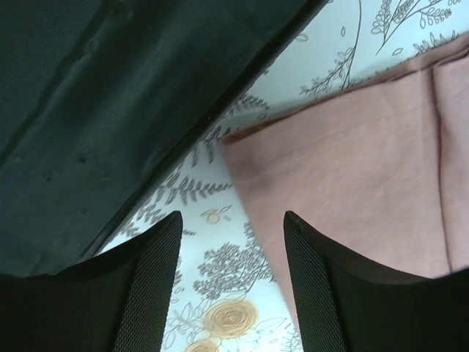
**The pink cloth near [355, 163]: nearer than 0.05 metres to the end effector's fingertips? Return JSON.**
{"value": false}

